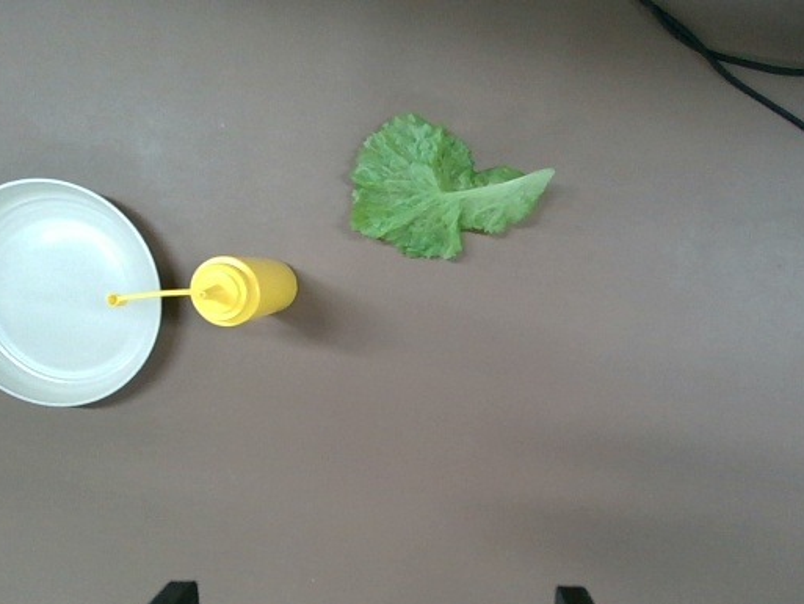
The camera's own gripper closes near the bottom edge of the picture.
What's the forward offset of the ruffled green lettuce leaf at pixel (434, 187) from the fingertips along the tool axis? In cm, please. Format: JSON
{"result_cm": 37.4}

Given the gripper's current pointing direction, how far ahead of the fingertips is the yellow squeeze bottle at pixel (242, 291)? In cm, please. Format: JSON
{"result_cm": 25.7}

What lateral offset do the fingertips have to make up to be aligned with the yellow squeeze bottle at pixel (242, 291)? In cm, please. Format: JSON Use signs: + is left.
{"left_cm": 10.8}

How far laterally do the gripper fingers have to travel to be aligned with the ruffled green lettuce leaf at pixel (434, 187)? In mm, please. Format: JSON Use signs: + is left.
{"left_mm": -25}

